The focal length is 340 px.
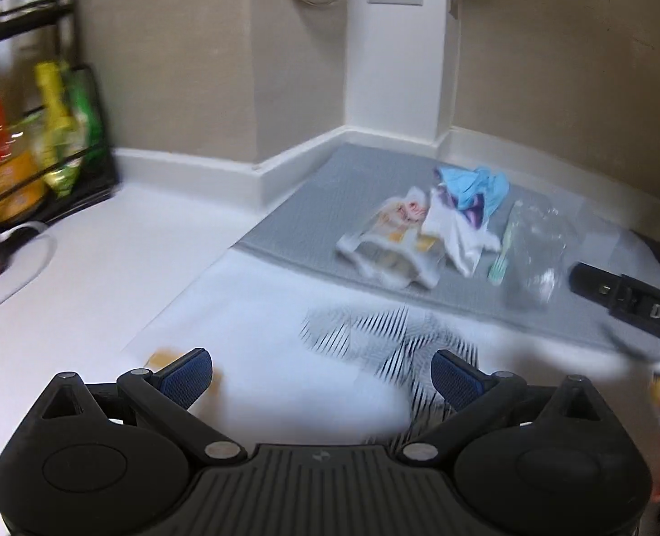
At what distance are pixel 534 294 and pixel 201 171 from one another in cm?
39.1

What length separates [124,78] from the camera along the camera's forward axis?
36.9 centimetres

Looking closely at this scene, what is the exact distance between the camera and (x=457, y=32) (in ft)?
1.428

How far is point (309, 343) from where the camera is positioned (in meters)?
0.218

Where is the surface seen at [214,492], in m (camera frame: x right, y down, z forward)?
(-0.020, 0.038, 0.046)

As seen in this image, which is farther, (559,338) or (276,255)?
(276,255)

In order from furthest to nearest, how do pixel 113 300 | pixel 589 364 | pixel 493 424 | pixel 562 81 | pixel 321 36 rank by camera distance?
pixel 562 81 > pixel 321 36 > pixel 113 300 > pixel 589 364 > pixel 493 424

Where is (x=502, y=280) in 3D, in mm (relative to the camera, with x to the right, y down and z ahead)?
(162, 11, 289)

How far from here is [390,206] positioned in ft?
1.181

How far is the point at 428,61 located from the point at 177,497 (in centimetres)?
51.3

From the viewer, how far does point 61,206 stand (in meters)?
0.386

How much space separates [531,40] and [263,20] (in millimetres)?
449

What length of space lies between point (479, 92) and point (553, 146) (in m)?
0.165

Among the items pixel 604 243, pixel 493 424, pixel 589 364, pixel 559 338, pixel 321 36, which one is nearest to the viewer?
pixel 493 424

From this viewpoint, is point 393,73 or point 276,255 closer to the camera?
point 276,255

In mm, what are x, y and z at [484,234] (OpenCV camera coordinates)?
(163, -36, 332)

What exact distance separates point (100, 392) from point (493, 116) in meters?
0.645

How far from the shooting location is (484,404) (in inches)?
3.02

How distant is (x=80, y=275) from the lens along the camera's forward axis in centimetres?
29.6

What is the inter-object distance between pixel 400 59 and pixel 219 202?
0.324 meters

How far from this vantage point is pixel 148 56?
0.331m

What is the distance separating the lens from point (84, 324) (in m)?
0.242
